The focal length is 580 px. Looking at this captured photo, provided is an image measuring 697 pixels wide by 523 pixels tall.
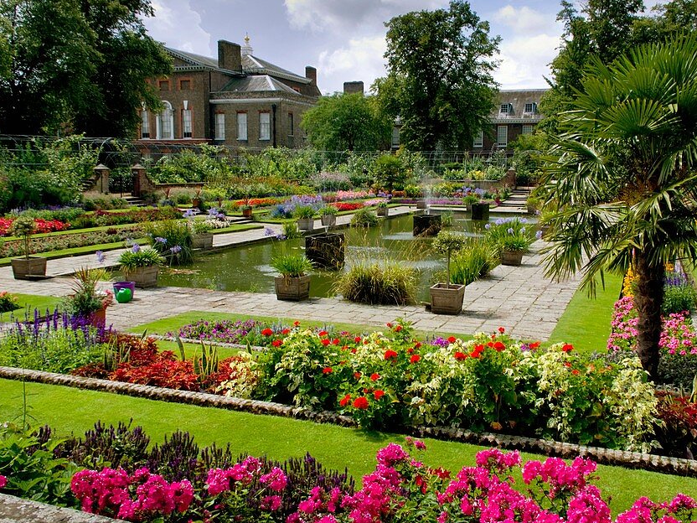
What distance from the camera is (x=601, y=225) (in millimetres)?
5701

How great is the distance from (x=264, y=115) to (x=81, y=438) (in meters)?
50.5

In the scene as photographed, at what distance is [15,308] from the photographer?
9359 mm

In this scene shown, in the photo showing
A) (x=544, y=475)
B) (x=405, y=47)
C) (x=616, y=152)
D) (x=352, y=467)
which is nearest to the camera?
(x=544, y=475)

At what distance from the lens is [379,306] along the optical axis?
9842 millimetres

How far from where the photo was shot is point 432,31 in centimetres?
4637

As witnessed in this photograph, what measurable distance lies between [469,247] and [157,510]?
11503 millimetres

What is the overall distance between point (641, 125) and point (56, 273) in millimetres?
11554

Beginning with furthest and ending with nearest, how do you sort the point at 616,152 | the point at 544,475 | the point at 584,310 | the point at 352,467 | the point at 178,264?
the point at 178,264, the point at 584,310, the point at 616,152, the point at 352,467, the point at 544,475

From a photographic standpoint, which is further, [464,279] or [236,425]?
[464,279]

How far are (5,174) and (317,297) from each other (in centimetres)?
1745

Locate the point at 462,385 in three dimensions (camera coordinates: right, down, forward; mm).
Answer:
(878, 958, 4462)

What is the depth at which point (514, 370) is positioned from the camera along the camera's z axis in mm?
4457

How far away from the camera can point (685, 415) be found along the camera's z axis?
4.25 metres

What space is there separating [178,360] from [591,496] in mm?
4739

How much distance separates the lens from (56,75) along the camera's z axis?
111 ft

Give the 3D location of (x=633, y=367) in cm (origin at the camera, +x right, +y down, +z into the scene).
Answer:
(252, 94, 502)

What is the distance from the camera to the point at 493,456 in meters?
2.99

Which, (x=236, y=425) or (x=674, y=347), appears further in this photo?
(x=674, y=347)

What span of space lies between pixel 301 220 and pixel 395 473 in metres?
18.7

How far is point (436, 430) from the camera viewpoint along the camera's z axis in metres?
4.43

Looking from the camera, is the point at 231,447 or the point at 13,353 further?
the point at 13,353

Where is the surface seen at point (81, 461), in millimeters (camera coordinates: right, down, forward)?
(-1552, 1166, 3540)
